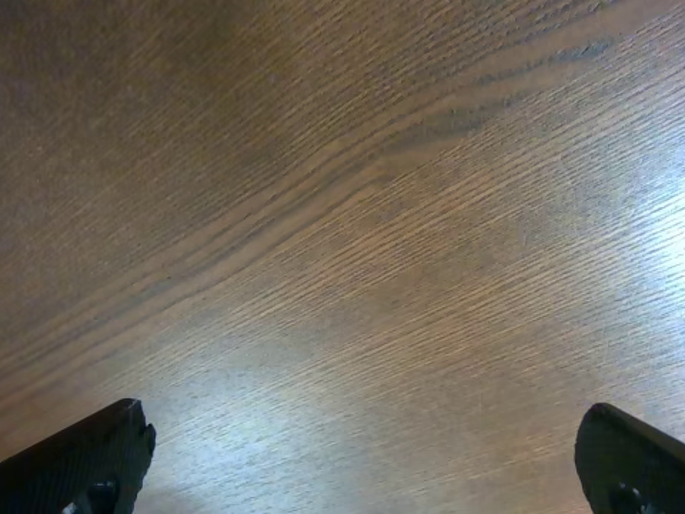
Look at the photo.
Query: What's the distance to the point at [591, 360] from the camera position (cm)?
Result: 22.5 centimetres
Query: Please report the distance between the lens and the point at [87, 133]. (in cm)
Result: 22.4 centimetres
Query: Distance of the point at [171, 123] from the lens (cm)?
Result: 21.4 centimetres
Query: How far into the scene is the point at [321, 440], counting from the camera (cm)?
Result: 28.1 centimetres
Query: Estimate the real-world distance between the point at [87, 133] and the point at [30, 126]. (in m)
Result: 0.030 metres
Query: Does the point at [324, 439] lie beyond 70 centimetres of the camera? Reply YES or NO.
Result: NO
